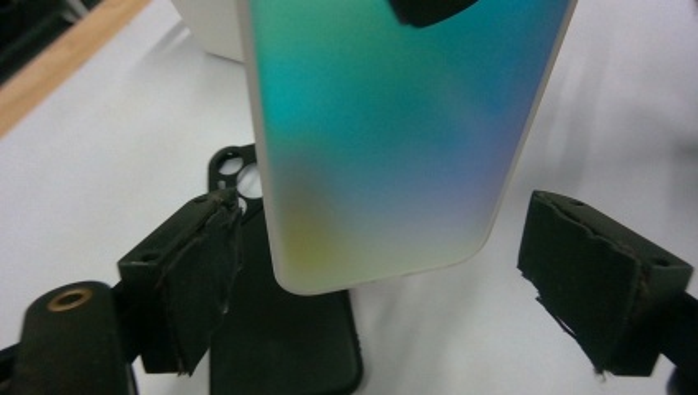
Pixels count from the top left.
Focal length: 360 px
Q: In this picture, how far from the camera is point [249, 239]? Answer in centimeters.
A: 21.2
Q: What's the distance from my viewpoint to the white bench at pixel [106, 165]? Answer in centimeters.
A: 26.7
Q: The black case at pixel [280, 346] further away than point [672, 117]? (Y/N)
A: N
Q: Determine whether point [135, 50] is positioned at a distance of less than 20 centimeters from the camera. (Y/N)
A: N
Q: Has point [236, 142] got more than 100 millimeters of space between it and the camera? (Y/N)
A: Y
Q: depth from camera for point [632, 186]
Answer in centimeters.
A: 21.3
